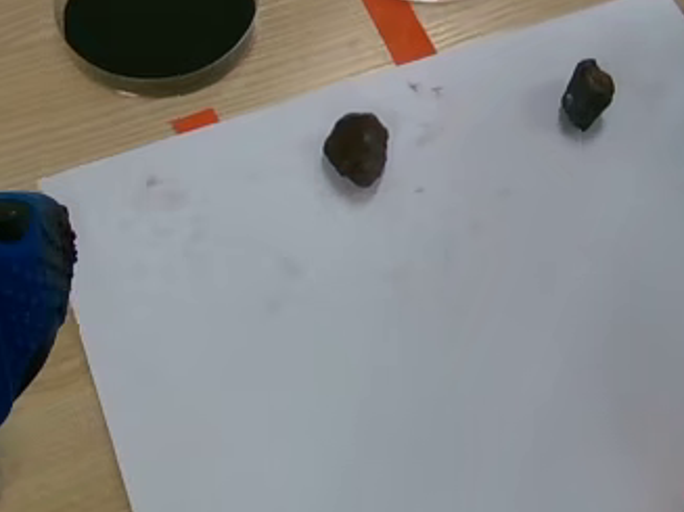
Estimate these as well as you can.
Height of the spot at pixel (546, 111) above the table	0 inches
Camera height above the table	12 inches
